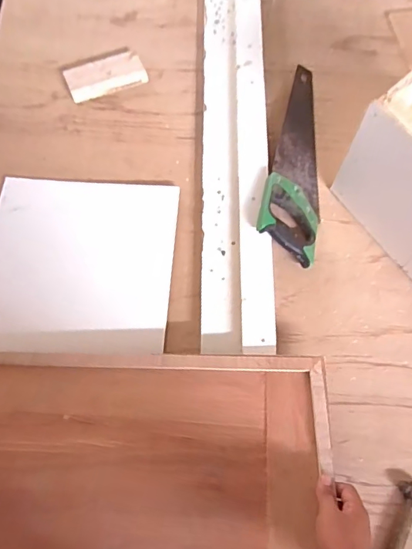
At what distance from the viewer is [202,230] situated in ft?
2.617

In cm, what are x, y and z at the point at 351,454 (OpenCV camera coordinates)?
(22.3, 27.6, 67.6)

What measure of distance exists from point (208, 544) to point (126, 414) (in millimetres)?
205

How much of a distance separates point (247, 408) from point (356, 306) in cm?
26.5

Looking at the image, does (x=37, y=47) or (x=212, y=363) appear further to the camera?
(x=37, y=47)

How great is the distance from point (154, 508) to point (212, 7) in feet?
3.109

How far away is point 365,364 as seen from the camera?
2.394ft

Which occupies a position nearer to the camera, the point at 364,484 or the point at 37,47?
the point at 364,484

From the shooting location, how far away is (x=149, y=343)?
0.729m

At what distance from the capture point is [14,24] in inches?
37.32

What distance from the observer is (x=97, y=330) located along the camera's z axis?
0.746m

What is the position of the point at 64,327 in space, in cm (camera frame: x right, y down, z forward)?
(-23.4, 8.9, 74.6)

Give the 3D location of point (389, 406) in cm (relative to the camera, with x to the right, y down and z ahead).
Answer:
(28.9, 20.9, 70.0)

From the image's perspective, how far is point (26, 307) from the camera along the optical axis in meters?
0.749

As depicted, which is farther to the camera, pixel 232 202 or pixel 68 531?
pixel 232 202

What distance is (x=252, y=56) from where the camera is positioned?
0.903 m

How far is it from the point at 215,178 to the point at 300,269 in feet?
0.737

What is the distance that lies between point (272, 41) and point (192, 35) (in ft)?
0.535

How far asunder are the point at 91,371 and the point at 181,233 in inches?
11.12

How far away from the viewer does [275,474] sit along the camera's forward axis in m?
0.620

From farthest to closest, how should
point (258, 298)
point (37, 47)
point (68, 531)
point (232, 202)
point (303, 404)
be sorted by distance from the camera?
point (37, 47)
point (232, 202)
point (258, 298)
point (303, 404)
point (68, 531)

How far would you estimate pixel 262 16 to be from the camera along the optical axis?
37.36 inches

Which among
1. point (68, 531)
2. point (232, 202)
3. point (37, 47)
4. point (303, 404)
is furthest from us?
point (37, 47)
